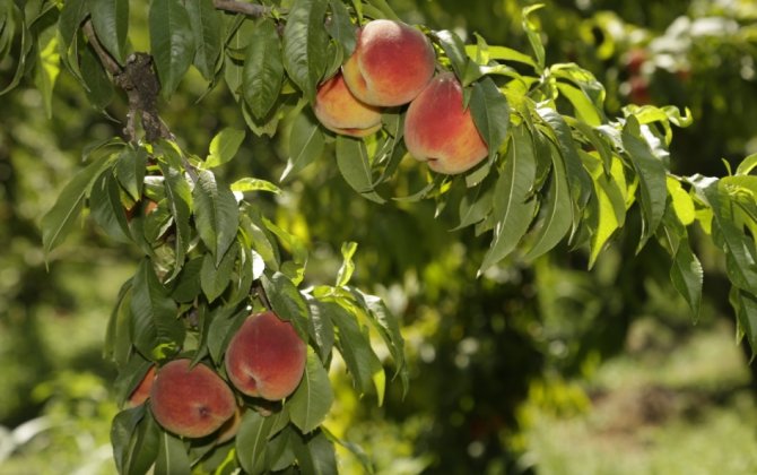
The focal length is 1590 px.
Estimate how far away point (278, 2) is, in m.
1.302
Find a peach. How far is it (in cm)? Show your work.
Location: (443, 128)
Opposite edges: (428, 84), (458, 172)
Apparent size = sqrt((458 - 428)^2 + (172 - 84)^2) = 93 px
Actual size: about 7.3 cm
Distance = focal length * actual size / apparent size = 1590 * 7.3 / 93 = 124.8 cm
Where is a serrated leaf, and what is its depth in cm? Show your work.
Location: (512, 198)
Opposite edges: (485, 270), (527, 129)
Apparent size = sqrt((527 - 485)^2 + (270 - 129)^2) = 147 px
Actual size: about 11.4 cm
Distance = focal length * actual size / apparent size = 1590 * 11.4 / 147 = 123.3 cm
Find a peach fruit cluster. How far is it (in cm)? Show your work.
Location: (210, 395)
Opposite edges: (154, 415), (305, 343)
Apparent size = sqrt((305 - 154)^2 + (415 - 343)^2) = 167 px
Actual size: about 13.7 cm
Distance = focal length * actual size / apparent size = 1590 * 13.7 / 167 = 130.4 cm
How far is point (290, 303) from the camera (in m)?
1.245
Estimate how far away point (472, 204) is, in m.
1.335
